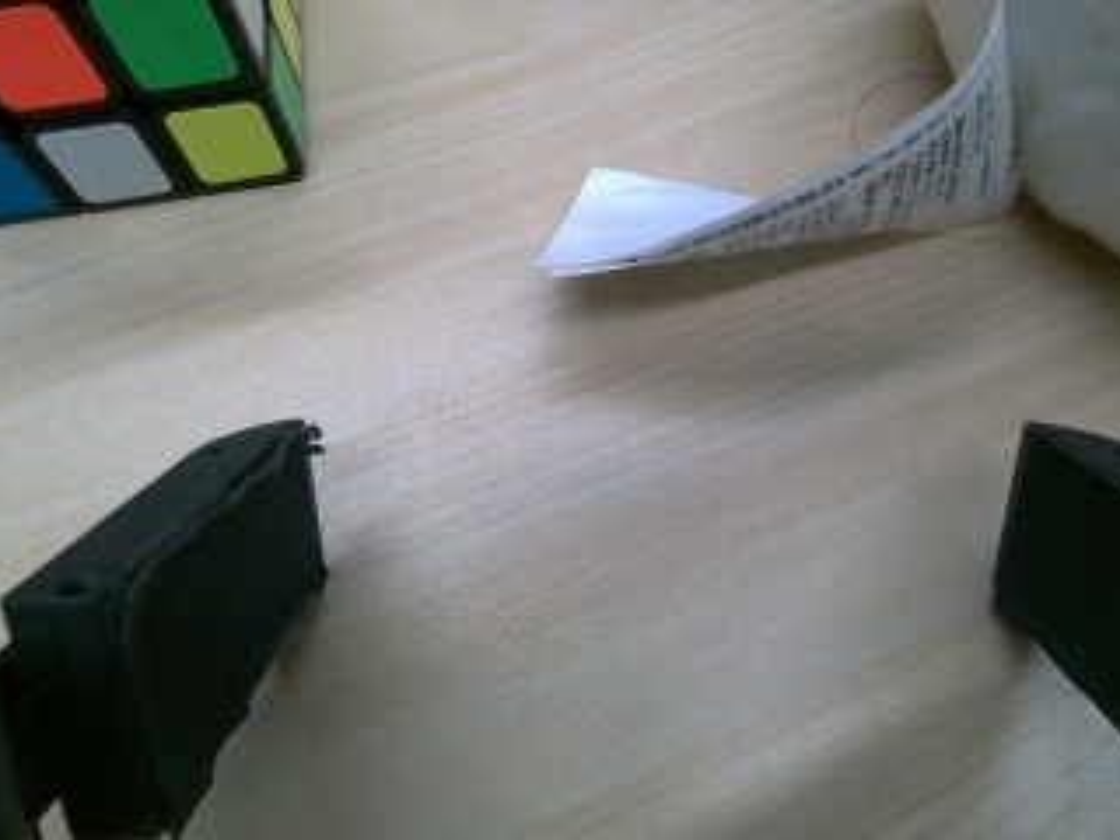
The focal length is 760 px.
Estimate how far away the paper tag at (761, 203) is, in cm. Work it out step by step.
Physical span: about 6.3 cm
Opposite edges: (593, 272), (1008, 104)
Span in pixels = sqrt((1008 - 593)^2 + (272 - 104)^2) = 448 px
Distance from the camera = focal length * physical span / span in pixels = 760 * 6.3 / 448 = 10.7 cm
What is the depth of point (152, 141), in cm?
11.7
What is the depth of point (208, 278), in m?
0.121
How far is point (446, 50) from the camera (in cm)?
14.6
